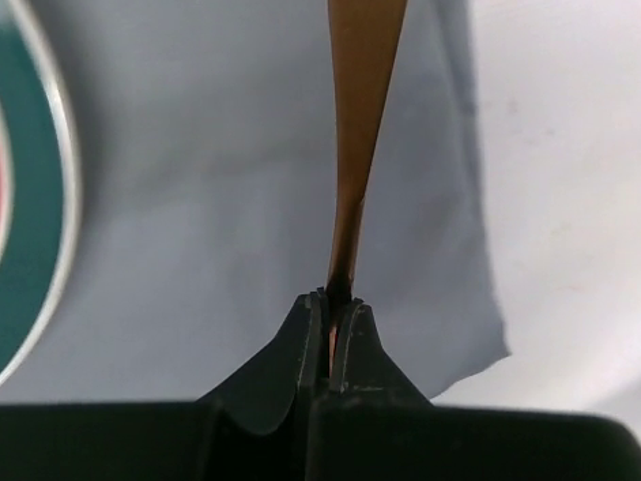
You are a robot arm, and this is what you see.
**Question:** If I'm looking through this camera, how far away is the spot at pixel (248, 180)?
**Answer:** About 190 mm.

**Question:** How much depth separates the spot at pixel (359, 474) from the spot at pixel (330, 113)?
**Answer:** The spot at pixel (330, 113) sits 157 mm further back.

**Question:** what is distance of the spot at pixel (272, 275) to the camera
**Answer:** I'd say 204 mm.

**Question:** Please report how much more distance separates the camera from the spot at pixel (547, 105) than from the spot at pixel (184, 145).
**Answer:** by 34 mm

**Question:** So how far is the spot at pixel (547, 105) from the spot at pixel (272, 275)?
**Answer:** Estimated: 131 mm.

